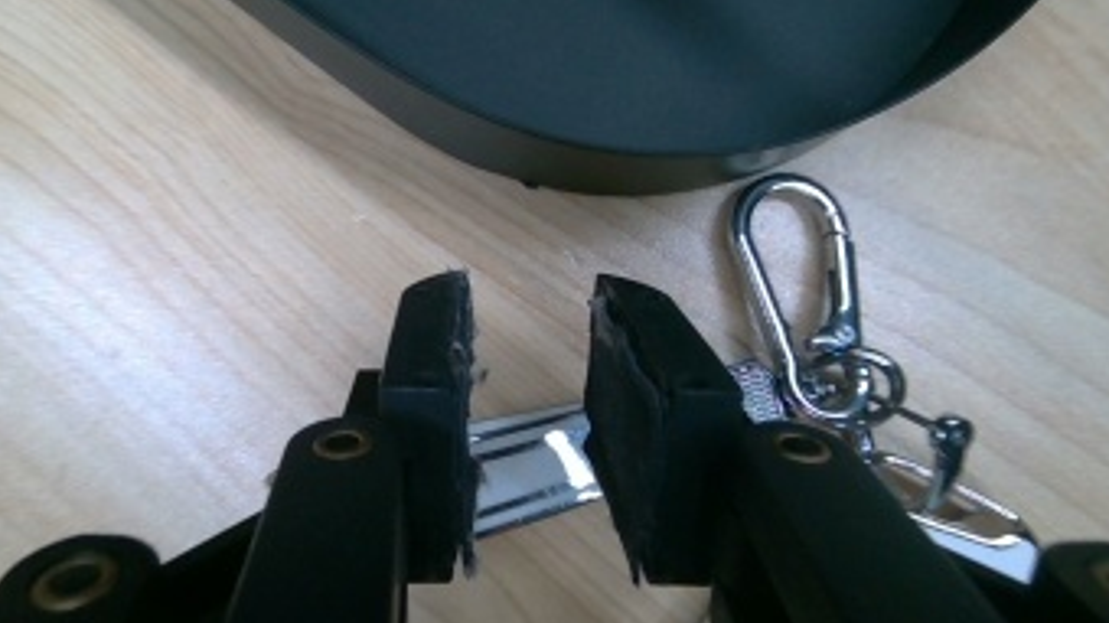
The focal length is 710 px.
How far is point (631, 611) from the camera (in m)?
0.131
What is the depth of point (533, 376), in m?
0.133
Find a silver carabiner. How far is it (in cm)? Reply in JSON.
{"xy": [836, 399], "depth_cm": 12.9}
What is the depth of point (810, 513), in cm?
6.1
